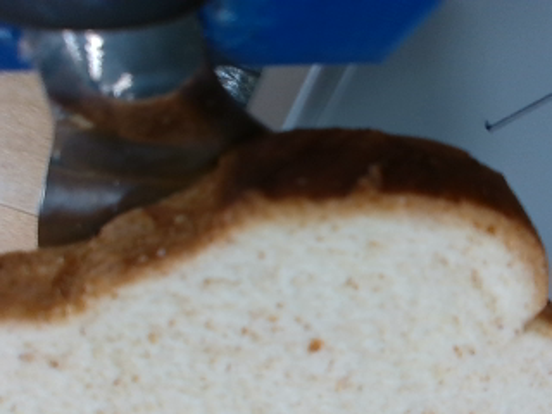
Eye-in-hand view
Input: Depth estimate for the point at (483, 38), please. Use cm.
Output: 17 cm
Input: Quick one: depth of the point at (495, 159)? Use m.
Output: 0.20 m
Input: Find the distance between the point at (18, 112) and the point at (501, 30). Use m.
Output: 0.35 m
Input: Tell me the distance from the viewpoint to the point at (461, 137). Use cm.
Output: 19 cm
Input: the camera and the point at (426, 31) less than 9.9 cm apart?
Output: no
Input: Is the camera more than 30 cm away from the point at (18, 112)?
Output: yes
